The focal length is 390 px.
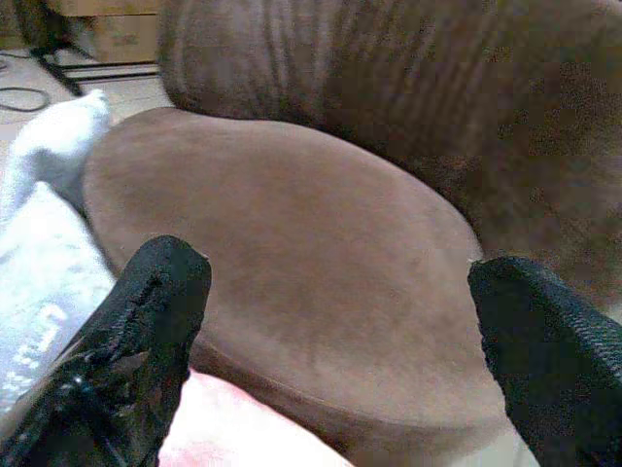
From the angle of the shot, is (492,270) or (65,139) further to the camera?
(65,139)

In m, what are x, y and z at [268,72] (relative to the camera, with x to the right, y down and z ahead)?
(-0.084, -0.309, 0.776)

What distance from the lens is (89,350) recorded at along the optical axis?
5.9cm

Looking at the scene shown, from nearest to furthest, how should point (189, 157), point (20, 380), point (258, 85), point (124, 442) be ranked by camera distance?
1. point (124, 442)
2. point (20, 380)
3. point (189, 157)
4. point (258, 85)

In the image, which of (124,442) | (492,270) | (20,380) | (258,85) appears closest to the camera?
(124,442)

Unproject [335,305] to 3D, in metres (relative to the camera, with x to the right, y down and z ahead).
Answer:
(0.026, 0.081, 0.433)

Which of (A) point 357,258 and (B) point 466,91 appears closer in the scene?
(A) point 357,258

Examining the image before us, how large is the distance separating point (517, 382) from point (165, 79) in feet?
2.645

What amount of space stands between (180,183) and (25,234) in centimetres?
19.1

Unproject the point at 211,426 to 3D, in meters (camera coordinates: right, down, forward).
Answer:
(-0.089, 0.174, 0.353)

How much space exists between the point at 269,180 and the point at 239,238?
0.125 metres

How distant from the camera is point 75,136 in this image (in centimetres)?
63.1

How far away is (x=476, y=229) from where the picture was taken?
0.639 meters

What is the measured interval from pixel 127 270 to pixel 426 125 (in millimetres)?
706

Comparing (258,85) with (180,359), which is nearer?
(180,359)

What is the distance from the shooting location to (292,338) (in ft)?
1.329

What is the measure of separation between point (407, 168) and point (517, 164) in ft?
0.729

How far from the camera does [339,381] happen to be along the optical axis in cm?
39.4

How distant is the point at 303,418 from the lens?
413 millimetres

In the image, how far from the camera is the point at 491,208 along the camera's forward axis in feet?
1.970

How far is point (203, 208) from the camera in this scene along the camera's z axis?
1.651ft

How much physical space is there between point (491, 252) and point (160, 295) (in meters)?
0.581

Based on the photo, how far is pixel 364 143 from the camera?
0.800 meters
